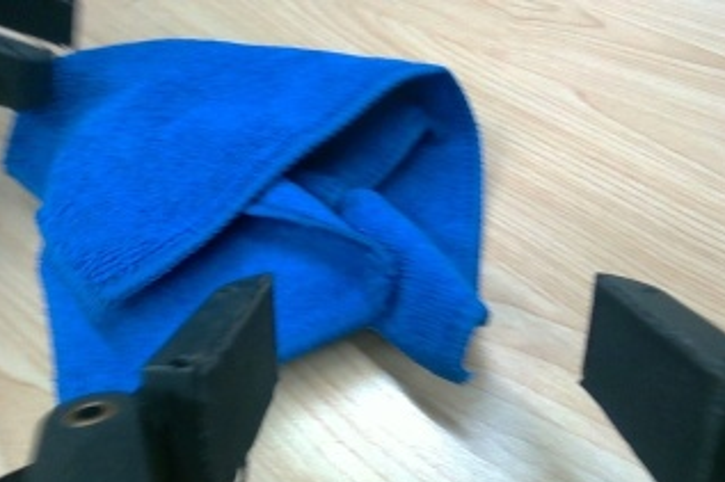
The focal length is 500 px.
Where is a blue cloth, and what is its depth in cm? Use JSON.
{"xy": [220, 161], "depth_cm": 15.5}
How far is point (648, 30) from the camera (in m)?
0.229
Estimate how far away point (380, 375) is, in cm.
15.1
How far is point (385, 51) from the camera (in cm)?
24.4
